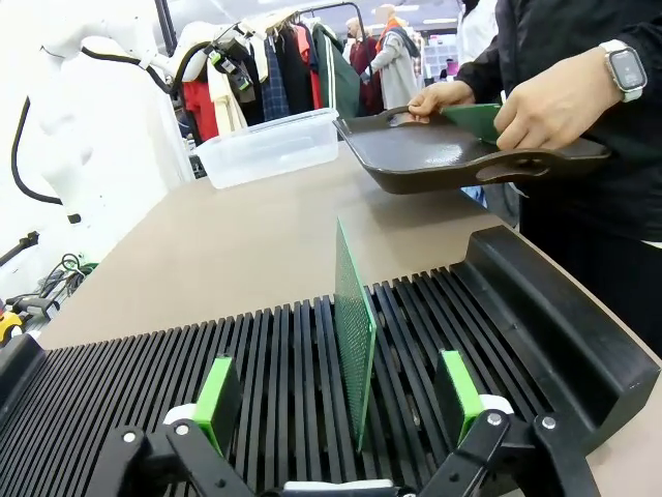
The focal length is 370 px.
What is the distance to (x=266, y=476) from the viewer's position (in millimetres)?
155

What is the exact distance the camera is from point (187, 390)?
218 millimetres

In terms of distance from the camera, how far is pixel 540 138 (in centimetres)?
31.0

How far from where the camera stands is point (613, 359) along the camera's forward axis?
0.134m

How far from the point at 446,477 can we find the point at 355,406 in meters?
0.103

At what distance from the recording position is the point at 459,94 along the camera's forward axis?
614 millimetres

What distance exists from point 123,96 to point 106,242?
46.81 inches

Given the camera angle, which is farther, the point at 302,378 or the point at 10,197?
the point at 10,197

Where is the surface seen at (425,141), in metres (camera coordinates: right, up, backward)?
(0.142, 0.176, -0.533)

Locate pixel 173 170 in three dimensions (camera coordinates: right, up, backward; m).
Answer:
(-0.917, 0.509, -1.998)

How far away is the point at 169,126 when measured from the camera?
6.549ft

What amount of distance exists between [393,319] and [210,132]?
2.038 metres

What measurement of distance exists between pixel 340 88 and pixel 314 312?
5.678 ft

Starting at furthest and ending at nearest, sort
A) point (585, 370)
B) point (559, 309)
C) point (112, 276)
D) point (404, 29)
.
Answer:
1. point (404, 29)
2. point (112, 276)
3. point (559, 309)
4. point (585, 370)

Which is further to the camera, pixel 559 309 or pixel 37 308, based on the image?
pixel 37 308

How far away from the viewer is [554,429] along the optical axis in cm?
8.3

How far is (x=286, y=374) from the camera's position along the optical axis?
0.716 feet
